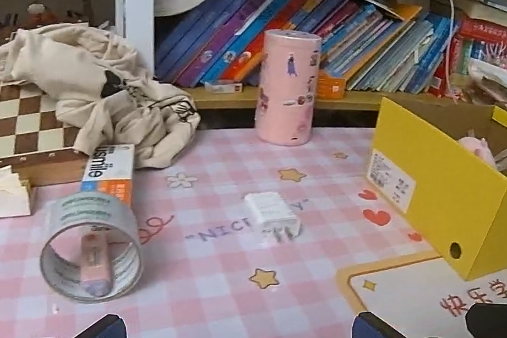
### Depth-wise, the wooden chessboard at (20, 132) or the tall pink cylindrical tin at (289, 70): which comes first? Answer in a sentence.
In the depth comparison of the wooden chessboard at (20, 132) and the tall pink cylindrical tin at (289, 70), the closer one is the wooden chessboard.

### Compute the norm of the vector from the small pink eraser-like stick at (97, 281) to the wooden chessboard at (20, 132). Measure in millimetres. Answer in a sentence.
The distance separating the small pink eraser-like stick at (97, 281) and the wooden chessboard at (20, 132) is roughly 251 millimetres.

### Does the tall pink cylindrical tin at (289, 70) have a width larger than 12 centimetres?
no

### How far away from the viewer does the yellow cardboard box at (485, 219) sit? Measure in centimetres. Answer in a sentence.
In camera coordinates, the yellow cardboard box at (485, 219) has a depth of 34.2 centimetres.

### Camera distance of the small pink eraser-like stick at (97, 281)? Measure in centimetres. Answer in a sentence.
Measured from the camera, the small pink eraser-like stick at (97, 281) is 32.2 centimetres away.

